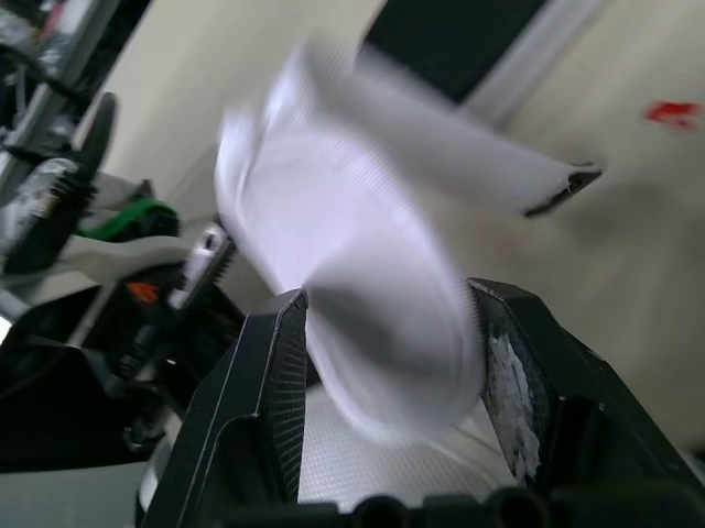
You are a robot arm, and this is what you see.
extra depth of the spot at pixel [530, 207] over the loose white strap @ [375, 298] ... 42 millimetres.
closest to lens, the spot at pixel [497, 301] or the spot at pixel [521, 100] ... The spot at pixel [497, 301].
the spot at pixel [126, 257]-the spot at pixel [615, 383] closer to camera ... The spot at pixel [615, 383].
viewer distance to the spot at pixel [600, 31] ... 151 millimetres.
